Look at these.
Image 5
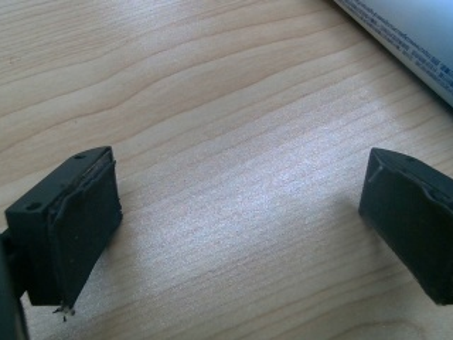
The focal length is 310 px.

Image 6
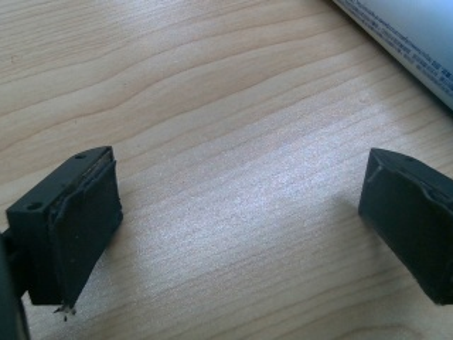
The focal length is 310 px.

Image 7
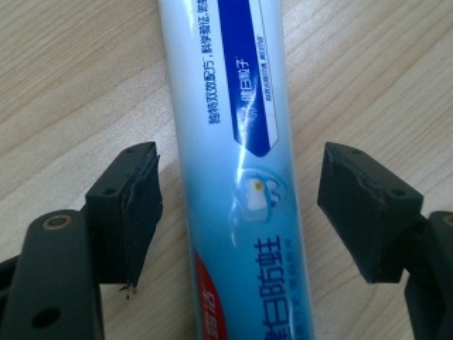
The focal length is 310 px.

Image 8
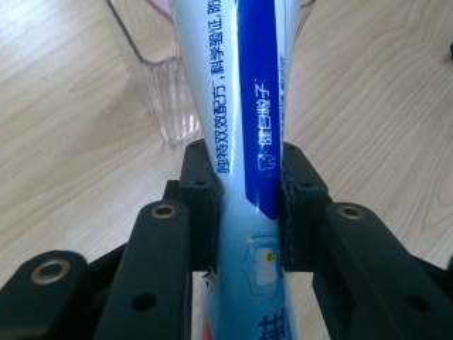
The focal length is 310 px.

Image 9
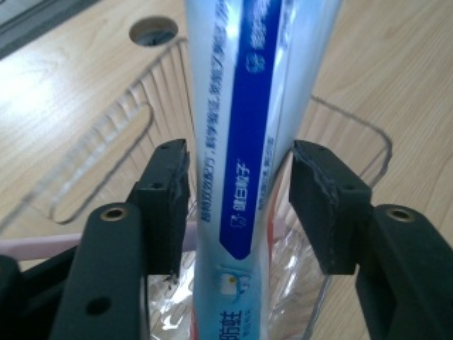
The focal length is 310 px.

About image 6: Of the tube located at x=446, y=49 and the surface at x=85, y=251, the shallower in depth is the surface at x=85, y=251.
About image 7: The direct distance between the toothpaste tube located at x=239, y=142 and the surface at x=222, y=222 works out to 1.0 inches.
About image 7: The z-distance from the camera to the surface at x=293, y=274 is 3.6 inches.
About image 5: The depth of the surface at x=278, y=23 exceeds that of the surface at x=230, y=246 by 1.6 inches.
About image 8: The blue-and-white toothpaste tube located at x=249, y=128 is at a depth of 3.2 inches.
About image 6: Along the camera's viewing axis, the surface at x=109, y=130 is 4.6 inches out.
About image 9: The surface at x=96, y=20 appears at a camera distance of 12.4 inches.
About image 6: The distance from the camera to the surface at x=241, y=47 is 5.4 inches.
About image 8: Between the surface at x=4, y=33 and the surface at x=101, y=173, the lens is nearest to the surface at x=101, y=173.
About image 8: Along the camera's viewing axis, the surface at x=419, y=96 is 11.4 inches out.
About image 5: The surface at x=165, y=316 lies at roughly 3.6 inches from the camera.
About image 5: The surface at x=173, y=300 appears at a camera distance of 3.7 inches.
